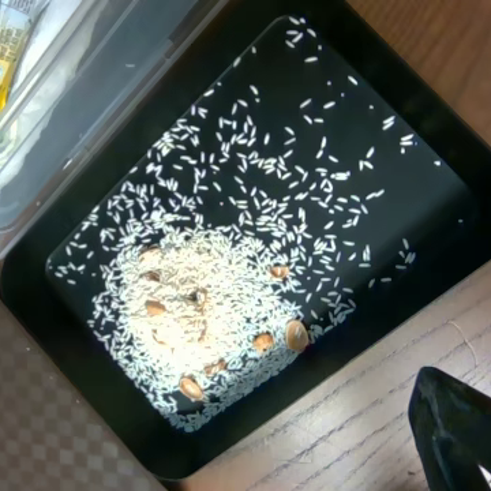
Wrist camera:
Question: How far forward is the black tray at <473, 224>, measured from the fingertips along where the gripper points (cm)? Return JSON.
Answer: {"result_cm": 16.0}

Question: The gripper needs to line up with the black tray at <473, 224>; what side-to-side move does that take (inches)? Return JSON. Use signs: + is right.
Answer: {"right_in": 6.3}

